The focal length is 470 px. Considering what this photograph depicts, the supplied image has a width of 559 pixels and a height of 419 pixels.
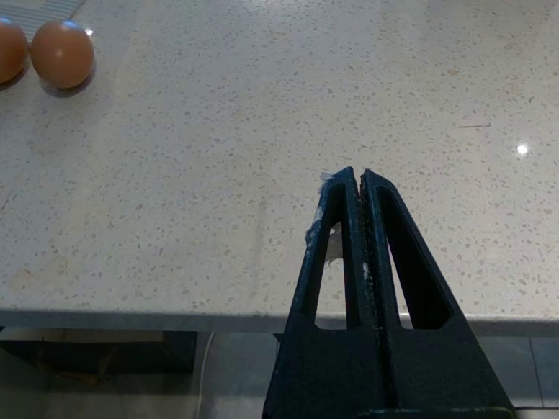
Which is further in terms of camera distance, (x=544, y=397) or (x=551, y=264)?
(x=544, y=397)

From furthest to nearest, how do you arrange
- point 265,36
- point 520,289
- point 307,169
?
point 265,36 → point 307,169 → point 520,289

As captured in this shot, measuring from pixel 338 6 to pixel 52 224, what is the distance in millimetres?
309

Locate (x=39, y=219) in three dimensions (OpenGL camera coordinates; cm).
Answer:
(-16.3, -0.7, -33.0)

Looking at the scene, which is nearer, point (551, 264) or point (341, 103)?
point (551, 264)

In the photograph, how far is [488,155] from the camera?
0.333 metres

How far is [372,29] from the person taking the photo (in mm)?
413

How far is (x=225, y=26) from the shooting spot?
424 millimetres

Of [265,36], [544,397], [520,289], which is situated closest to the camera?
[520,289]

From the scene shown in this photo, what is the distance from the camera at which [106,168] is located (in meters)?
0.349

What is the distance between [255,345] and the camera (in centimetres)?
113.5

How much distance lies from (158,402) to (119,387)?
0.100 m

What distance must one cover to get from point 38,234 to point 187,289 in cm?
11.3

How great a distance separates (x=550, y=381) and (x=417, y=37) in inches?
37.94

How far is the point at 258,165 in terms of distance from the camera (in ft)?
1.119

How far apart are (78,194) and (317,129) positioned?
0.179 m

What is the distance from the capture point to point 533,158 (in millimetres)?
330

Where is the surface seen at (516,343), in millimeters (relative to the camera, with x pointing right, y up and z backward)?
(564, -318, -1065)

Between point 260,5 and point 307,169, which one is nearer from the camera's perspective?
point 307,169

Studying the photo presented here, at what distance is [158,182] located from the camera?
0.340 m

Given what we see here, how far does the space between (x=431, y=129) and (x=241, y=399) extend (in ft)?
2.984

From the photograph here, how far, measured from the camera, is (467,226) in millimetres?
304

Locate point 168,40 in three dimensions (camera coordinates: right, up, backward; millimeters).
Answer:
(-97, 150, -418)
